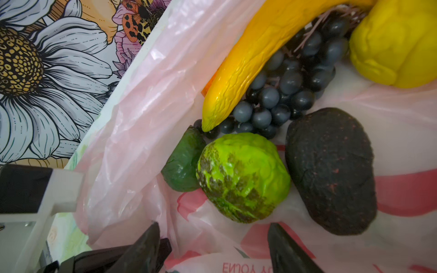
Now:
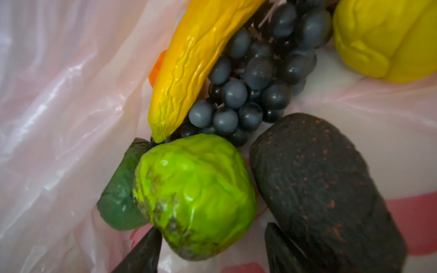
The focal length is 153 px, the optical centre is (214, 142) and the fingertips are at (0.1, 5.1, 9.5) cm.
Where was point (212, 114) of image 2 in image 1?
[252, 112]
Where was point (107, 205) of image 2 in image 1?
[173, 169]
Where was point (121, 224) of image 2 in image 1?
[181, 185]
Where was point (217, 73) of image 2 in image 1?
[256, 81]
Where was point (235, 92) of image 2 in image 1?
[270, 96]
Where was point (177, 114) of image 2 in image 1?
[226, 110]
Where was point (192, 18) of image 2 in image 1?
[249, 45]
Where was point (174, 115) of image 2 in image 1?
[224, 110]
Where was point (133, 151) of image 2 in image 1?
[189, 132]
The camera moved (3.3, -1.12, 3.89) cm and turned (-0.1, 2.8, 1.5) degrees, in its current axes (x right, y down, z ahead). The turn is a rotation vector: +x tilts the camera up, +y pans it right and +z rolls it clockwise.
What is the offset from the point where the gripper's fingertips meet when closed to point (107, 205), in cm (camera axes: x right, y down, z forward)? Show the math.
Same point in image 1: (173, 169)
Lens distortion: small
Without the rotation = (173, 169) rotated by (0.1, -2.8, -1.5) degrees = (166, 170)
Parallax in x = 166 - 107 = 59 px
Pixels from centre = 166 - 214 = -48 px
Depth = (focal length · move right - pixels from centre · move ahead) / parallax = (153 · 3.3 - (-48) · 3.89) / 59 = (504.9 - (-186.72)) / 59 = 691.62 / 59 = 11.7 cm
Right of the camera ≈ -8.2 cm
Down from the camera ≈ 4.5 cm
Offset = (right, down, depth) - fingertips = (-8.2, 4.5, 11.7) - (0.1, 5.1, 9.5) = (-8.3, -0.6, 2.2) cm
If I closed now, would that point be between the fingertips? no
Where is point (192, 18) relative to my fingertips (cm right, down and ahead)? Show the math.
Same point in image 1: (249, 45)
Lens distortion: small
Without the rotation = (249, 45) rotated by (0.1, -2.8, -1.5) degrees = (239, 45)
Parallax in x = 239 - 192 = 47 px
Pixels from centre = 239 - 214 = 25 px
Depth = (focal length · move right - pixels from centre · move ahead) / parallax = (153 · 3.3 - 25 · 3.89) / 47 = (504.9 - 97.25) / 47 = 407.65 / 47 = 8.7 cm
Right of the camera ≈ -1.2 cm
Down from the camera ≈ -6.6 cm
Offset = (right, down, depth) - fingertips = (-1.2, -6.6, 8.7) - (0.1, 5.1, 9.5) = (-1.3, -11.7, -0.8) cm
If I closed now, would that point be between the fingertips? no
